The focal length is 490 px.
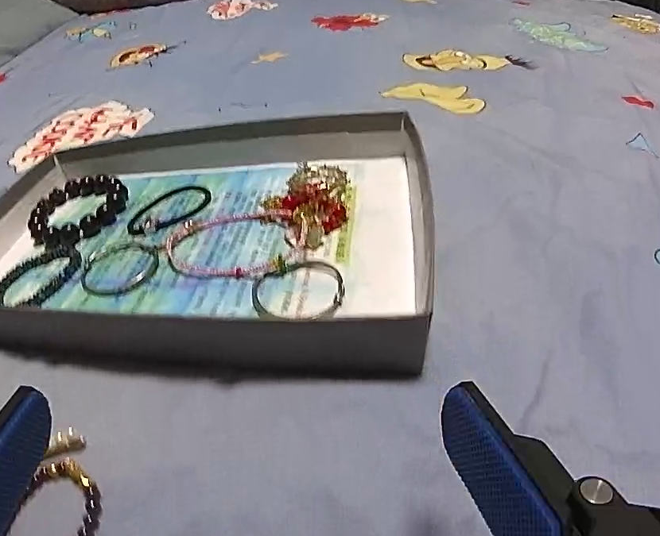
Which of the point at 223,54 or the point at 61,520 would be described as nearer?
the point at 61,520

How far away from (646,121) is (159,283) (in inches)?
17.53

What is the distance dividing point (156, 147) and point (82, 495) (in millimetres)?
271

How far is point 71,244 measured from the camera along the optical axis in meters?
0.298

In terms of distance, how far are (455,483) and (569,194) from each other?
216mm

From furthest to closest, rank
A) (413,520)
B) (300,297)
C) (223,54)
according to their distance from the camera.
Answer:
(223,54) > (300,297) > (413,520)

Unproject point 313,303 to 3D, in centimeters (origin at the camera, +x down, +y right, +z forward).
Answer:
(1.7, -0.8, 23.5)

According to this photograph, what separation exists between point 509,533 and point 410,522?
0.072 meters

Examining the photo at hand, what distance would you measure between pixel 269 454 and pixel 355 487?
0.034 metres

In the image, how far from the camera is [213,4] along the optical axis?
0.936m

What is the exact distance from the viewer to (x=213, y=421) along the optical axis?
183mm

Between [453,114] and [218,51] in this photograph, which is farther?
[218,51]

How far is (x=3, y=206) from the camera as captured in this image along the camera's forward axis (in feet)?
1.011

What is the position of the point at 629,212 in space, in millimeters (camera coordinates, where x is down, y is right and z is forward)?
(-34, 196, 273)

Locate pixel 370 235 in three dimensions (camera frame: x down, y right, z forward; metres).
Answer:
(-0.018, 0.023, 0.271)

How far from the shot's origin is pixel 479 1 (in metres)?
0.826

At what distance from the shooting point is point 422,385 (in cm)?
18.8

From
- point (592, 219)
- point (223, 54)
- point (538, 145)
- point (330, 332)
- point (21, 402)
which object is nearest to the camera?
point (21, 402)

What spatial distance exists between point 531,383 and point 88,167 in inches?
14.09

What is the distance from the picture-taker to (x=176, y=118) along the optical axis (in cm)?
45.0

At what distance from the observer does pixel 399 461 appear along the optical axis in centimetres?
16.2

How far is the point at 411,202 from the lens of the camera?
289 millimetres

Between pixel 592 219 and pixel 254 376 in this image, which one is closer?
pixel 254 376
